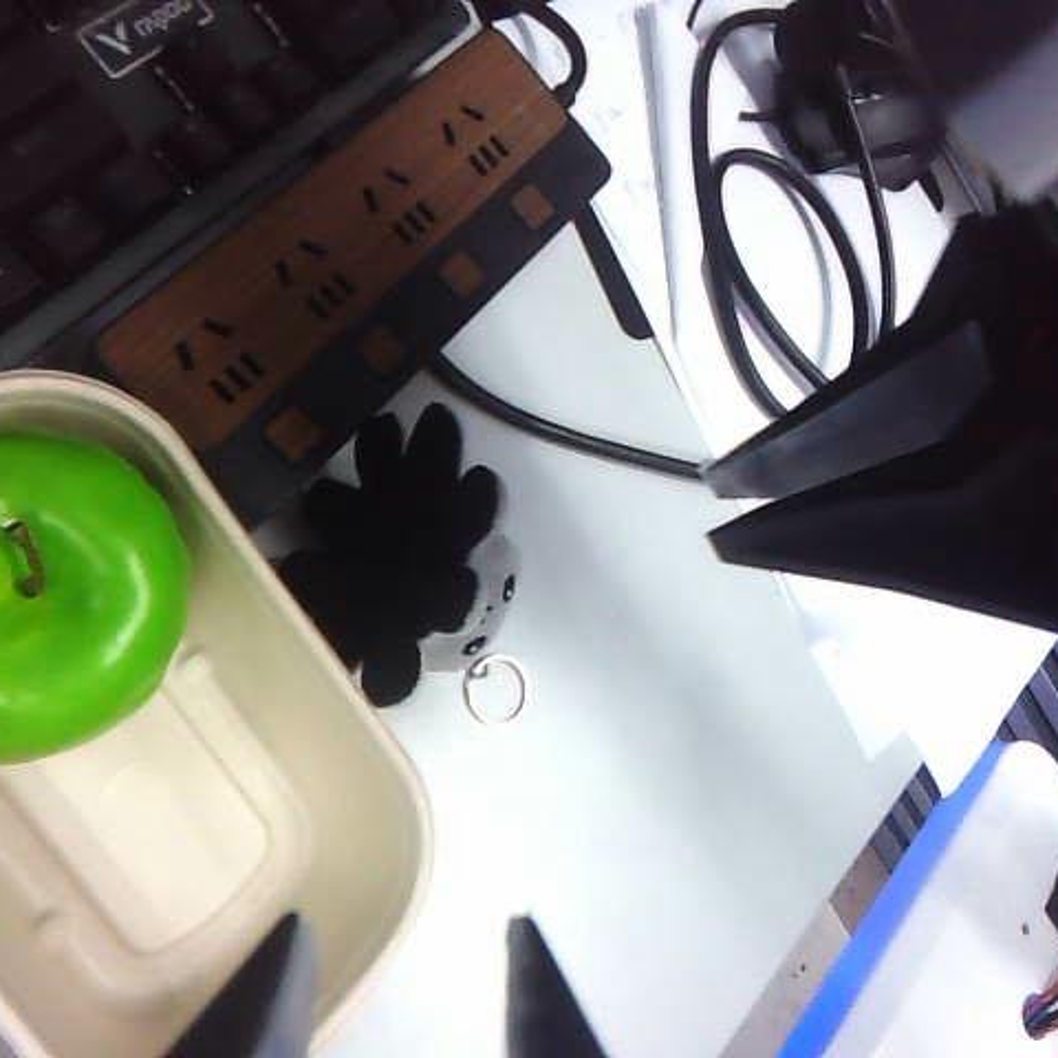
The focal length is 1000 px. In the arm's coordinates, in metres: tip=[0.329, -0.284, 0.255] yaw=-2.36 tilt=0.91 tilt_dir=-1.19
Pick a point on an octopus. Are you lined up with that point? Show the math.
Octopus: at (486, 585)
Spot straight below the gripper: (114, 875)
Offset right in the picture ≈ 0.088 m
Offset up in the picture ≈ 0.084 m
Picture right, in the arm's axes = (cos(yaw), sin(yaw)) = (cos(-2.36), sin(-2.36)) = (-0.710, -0.704)
Picture up, in the arm's axes = (-sin(yaw), cos(yaw)) = (0.704, -0.710)
Move = offset right · picture right + offset up · picture up = 0.088 · (-0.710, -0.704) + 0.084 · (0.704, -0.710) = (-0.003, -0.122) m
Target = tip + move = (0.329, -0.284) + (-0.003, -0.122) = (0.326, -0.406) m
Distance to move = √((-0.003)² + (-0.122)²) = 0.122 m
Lined up (within 0.02 m)? 0.122 ≥ 0.02, so no
